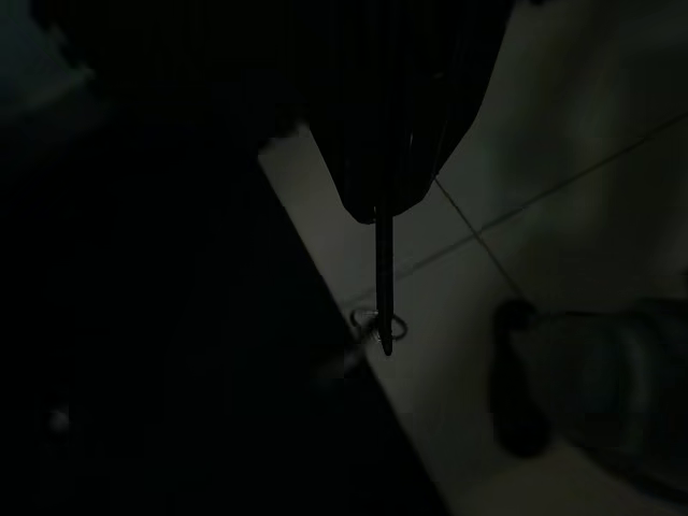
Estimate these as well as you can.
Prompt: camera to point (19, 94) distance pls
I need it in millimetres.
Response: Around 817 mm.

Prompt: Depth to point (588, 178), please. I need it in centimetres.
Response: It's roughly 62 cm from the lens.

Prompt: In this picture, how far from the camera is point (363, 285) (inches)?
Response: Somewhere near 25 in.

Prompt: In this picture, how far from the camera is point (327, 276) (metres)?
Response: Roughly 0.65 m.

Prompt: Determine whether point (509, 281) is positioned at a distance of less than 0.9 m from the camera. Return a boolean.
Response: True

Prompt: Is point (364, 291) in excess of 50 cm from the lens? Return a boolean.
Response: True

